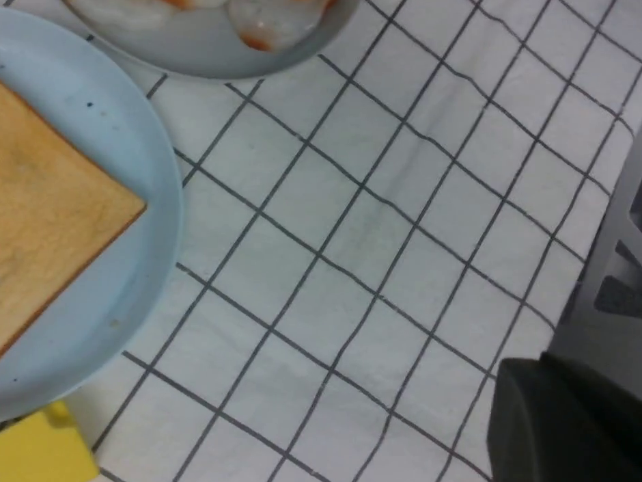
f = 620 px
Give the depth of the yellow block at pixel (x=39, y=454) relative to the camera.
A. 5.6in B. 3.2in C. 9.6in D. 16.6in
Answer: C. 9.6in
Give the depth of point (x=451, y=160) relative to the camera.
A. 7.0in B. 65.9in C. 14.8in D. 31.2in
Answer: C. 14.8in
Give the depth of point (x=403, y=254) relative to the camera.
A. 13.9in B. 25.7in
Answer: A. 13.9in
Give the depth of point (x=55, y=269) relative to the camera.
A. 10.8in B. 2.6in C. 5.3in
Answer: A. 10.8in
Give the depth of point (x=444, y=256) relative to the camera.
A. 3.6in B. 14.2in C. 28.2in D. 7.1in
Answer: B. 14.2in
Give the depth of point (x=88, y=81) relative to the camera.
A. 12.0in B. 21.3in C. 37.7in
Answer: A. 12.0in
